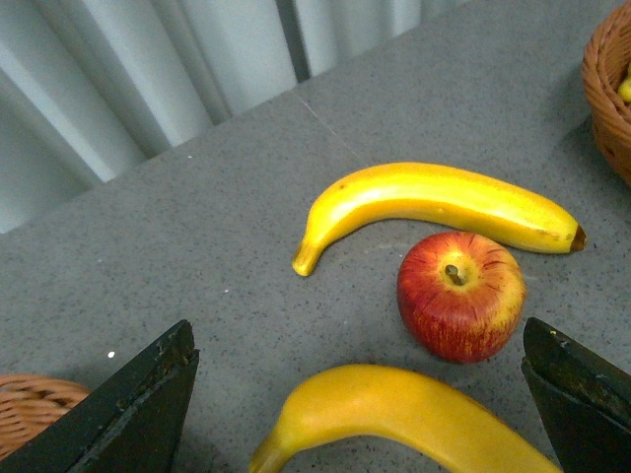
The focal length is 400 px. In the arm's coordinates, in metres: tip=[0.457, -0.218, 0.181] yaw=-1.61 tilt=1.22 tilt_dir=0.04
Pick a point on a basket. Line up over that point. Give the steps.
Basket: pixel (34, 399)
Going straight down, the gripper lands at: (381, 453)
Offset right in the image ≈ -0.174 m
Offset up in the image ≈ 0.016 m
Image right, in the arm's axes = (cos(yaw), sin(yaw)) = (cos(-1.61), sin(-1.61)) = (-0.039, -0.999)
Image up, in the arm's axes = (-sin(yaw), cos(yaw)) = (0.999, -0.039)
Move = offset right × image right + offset up × image up = -0.174 × (-0.039, -0.999) + 0.016 × (0.999, -0.039) = (0.023, 0.173) m
New position = tip + move = (0.457, -0.218) + (0.023, 0.173) = (0.480, -0.045) m
Distance to move = √(0.023² + 0.173²) = 0.175 m
Lined up before moving (within 0.02 m)? 0.175 ≥ 0.02, so no
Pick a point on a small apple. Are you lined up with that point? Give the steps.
Small apple: pixel (460, 286)
Going straight down, the gripper lands at: (381, 453)
Offset right in the image ≈ 0.052 m
Offset up in the image ≈ 0.067 m
Image right, in the arm's axes = (cos(yaw), sin(yaw)) = (cos(-1.61), sin(-1.61)) = (-0.039, -0.999)
Image up, in the arm's axes = (-sin(yaw), cos(yaw)) = (0.999, -0.039)
Move = offset right × image right + offset up × image up = 0.052 × (-0.039, -0.999) + 0.067 × (0.999, -0.039) = (0.065, -0.055) m
New position = tip + move = (0.457, -0.218) + (0.065, -0.055) = (0.522, -0.273) m
Distance to move = √(0.065² + (-0.055)²) = 0.085 m
Lined up (within 0.02 m)? 0.085 ≥ 0.02, so no
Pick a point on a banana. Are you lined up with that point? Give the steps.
Banana: pixel (456, 197)
Going straight down, the gripper lands at: (381, 453)
Offset right in the image ≈ 0.068 m
Offset up in the image ≈ 0.147 m
Image right, in the arm's axes = (cos(yaw), sin(yaw)) = (cos(-1.61), sin(-1.61)) = (-0.039, -0.999)
Image up, in the arm's axes = (-sin(yaw), cos(yaw)) = (0.999, -0.039)
Move = offset right × image right + offset up × image up = 0.068 × (-0.039, -0.999) + 0.147 × (0.999, -0.039) = (0.144, -0.074) m
New position = tip + move = (0.457, -0.218) + (0.144, -0.074) = (0.601, -0.292) m
Distance to move = √(0.144² + (-0.074)²) = 0.162 m
Lined up (within 0.02 m)? 0.162 ≥ 0.02, so no
